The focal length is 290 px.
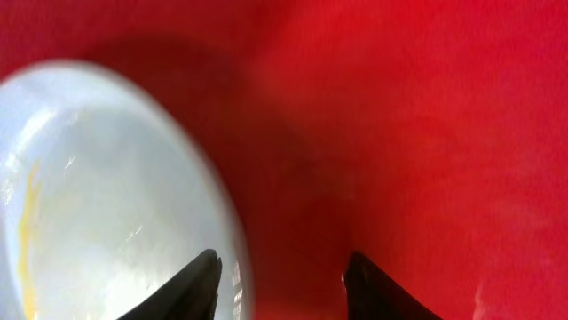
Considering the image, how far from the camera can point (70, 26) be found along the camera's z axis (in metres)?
0.148

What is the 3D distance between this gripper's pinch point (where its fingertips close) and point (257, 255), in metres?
0.018

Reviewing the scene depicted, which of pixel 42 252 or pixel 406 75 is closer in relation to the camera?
pixel 406 75

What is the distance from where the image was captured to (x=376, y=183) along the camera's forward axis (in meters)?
0.096

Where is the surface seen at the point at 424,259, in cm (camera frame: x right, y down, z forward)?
(4.6, 3.2, 9.2)

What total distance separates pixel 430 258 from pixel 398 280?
0.043ft

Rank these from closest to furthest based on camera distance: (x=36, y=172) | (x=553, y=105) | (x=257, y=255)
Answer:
1. (x=553, y=105)
2. (x=257, y=255)
3. (x=36, y=172)

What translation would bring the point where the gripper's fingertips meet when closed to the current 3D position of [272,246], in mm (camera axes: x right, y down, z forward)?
(-3, -2, 14)

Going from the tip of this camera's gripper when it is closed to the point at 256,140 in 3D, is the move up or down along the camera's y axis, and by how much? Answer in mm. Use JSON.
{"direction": "up", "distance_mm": 42}

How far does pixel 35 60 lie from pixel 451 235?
0.218 meters

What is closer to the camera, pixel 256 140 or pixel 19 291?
pixel 256 140

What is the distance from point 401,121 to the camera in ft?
0.305

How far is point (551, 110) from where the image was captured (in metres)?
0.080

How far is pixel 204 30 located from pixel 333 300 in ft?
0.378

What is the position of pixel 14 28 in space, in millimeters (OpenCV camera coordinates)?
(-154, -75, 165)

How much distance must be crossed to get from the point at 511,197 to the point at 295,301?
0.257 feet

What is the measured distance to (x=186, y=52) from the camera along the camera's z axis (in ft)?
0.396

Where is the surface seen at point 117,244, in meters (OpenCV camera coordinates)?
(-0.077, 0.041, 0.135)

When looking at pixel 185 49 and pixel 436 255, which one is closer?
pixel 436 255

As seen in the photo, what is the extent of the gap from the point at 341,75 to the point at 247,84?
0.036m

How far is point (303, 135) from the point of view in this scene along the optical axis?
105 millimetres

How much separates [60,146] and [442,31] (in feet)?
0.578

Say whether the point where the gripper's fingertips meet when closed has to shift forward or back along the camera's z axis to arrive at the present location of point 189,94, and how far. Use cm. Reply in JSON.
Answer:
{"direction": "forward", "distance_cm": 2.6}

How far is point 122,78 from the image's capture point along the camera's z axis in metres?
0.129

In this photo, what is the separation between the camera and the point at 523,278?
0.272 feet

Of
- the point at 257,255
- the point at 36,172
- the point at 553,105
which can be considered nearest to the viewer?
the point at 553,105

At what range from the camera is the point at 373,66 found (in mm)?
95
